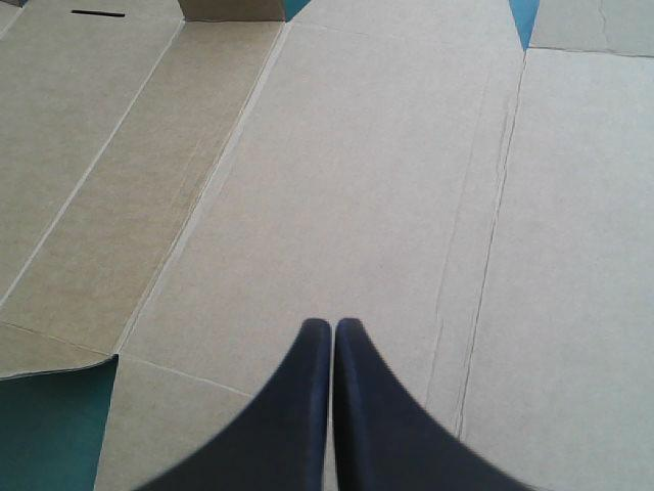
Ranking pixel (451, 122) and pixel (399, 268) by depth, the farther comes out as pixel (451, 122).
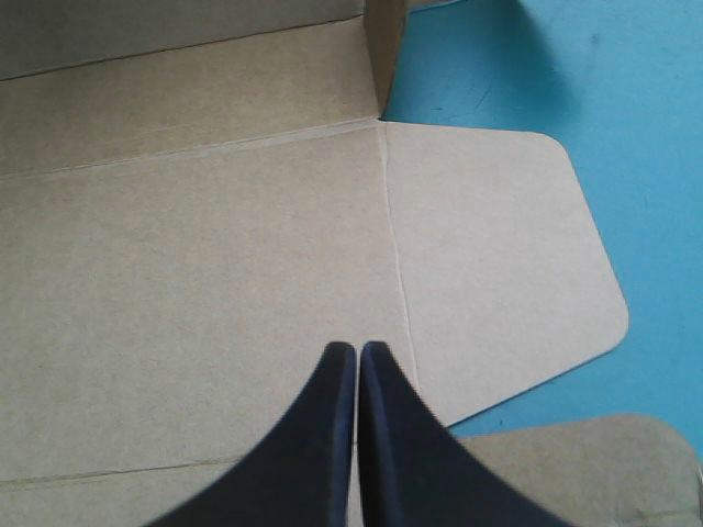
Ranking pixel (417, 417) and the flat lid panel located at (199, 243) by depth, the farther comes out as the flat lid panel located at (199, 243).
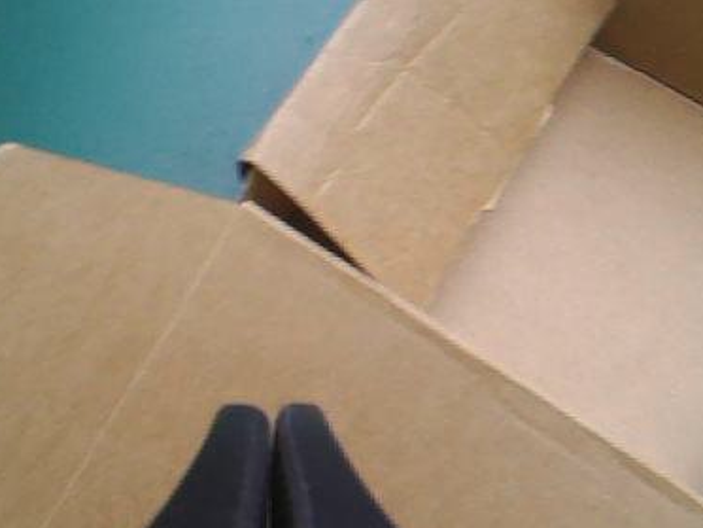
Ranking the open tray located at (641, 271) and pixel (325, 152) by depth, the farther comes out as the open tray located at (641, 271).
